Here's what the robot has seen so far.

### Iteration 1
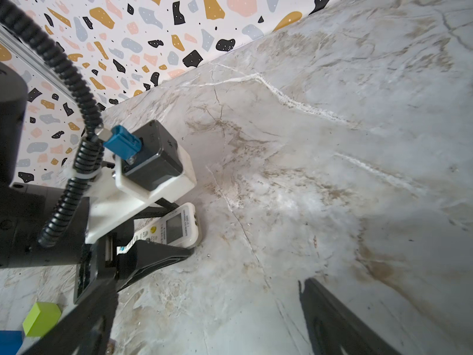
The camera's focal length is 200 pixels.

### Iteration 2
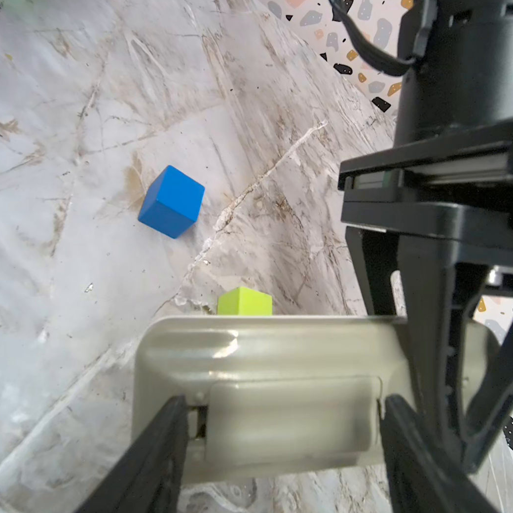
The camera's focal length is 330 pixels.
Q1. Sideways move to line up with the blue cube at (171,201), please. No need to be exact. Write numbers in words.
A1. Seven centimetres left.

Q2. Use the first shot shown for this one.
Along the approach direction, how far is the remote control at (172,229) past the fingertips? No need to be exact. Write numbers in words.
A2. Twelve centimetres.

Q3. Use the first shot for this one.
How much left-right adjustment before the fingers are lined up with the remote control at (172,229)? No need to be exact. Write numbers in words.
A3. Four centimetres left.

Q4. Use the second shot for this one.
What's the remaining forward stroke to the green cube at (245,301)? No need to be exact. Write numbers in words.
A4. Twelve centimetres.

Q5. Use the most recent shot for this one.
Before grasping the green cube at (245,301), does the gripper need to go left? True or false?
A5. True.

